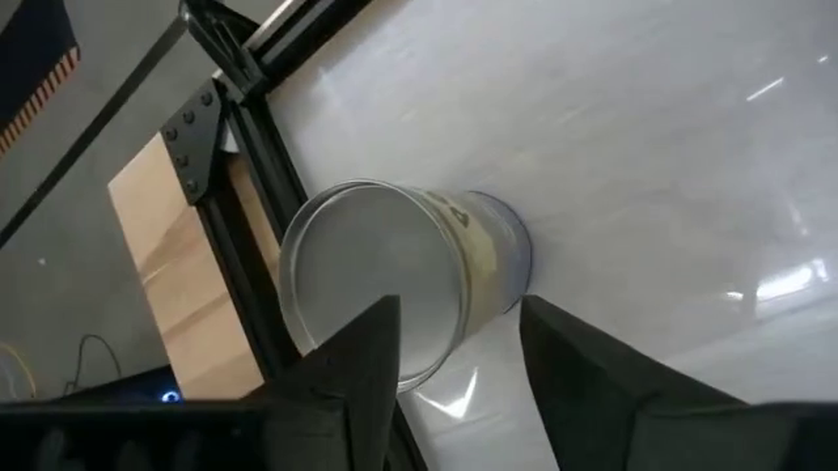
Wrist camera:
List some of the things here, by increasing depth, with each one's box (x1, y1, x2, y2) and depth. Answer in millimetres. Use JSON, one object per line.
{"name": "cylindrical metal can", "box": [279, 181, 532, 391], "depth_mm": 114}
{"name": "black metal frame", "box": [161, 0, 427, 470], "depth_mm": 268}
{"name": "wooden board", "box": [109, 135, 279, 399], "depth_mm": 296}

